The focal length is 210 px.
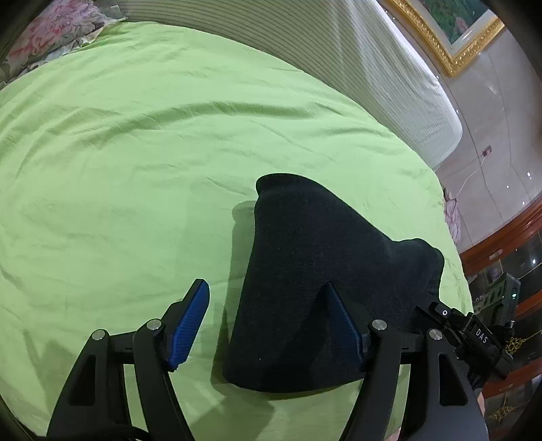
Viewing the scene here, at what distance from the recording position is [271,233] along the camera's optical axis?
0.145m

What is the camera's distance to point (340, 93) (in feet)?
1.491

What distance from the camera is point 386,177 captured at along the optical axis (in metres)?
0.370

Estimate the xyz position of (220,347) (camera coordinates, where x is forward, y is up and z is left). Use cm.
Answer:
(13.7, -8.8, 3.4)

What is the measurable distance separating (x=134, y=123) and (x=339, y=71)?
1.580 feet

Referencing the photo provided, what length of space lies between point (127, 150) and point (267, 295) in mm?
179

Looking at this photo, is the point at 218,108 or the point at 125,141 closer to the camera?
the point at 125,141

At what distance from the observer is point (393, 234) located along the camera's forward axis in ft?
0.990

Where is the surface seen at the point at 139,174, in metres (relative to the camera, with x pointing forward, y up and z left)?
(0.160, 0.048, 0.113)

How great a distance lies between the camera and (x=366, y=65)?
38.0 cm

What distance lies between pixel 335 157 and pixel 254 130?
16.7cm

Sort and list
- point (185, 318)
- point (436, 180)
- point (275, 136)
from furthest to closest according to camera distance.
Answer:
point (436, 180), point (275, 136), point (185, 318)

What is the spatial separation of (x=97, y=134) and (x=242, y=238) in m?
0.184

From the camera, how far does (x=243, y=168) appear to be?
226mm

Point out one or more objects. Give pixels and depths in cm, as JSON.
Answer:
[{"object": "striped headboard", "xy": [356, 61], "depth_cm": 36.9}, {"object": "green bed sheet", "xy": [136, 153], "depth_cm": 16.4}, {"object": "black pants", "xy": [315, 282], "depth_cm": 12.6}]

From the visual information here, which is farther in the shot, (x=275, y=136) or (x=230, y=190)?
(x=275, y=136)

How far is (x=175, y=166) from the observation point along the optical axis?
18.3 centimetres

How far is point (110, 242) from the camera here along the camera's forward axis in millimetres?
126
